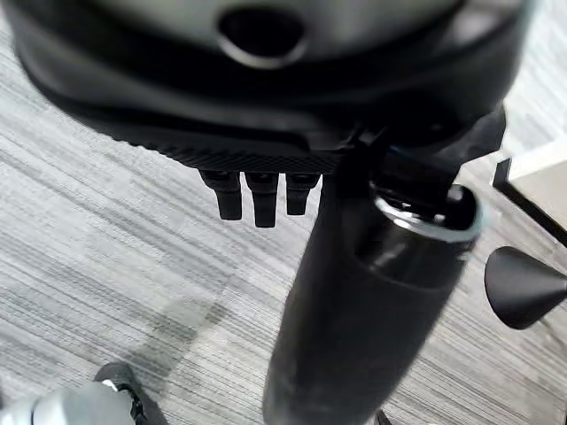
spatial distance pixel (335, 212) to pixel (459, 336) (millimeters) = 802
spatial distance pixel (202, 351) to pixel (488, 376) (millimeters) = 732
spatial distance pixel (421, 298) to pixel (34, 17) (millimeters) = 91
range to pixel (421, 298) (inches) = 3
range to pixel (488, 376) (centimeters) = 71
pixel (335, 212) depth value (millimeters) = 73
